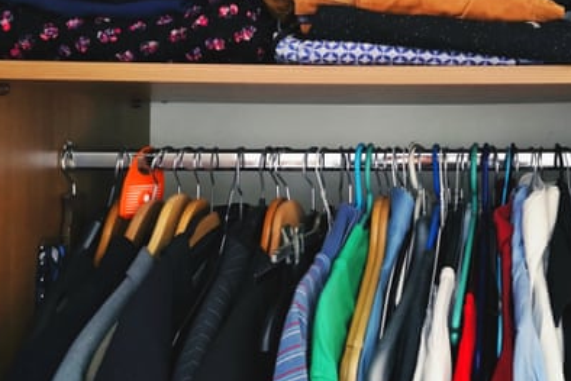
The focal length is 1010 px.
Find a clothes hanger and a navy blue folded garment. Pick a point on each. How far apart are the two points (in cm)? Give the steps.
Clothes hanger: pixel (467, 248), depth ~ 111.0 cm
Navy blue folded garment: pixel (454, 35), depth ~ 107.4 cm
Difference in the image plane ~ 23.1 cm
Depth difference = 111.0 - 107.4 = 3.6 cm
Distance = sqrt(difference in the image plane**2 + depth difference**2) = sqrt(23.1**2 + 3.6**2) = 23.4 cm
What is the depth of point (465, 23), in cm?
108.1
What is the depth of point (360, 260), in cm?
112.0
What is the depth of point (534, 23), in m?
1.086
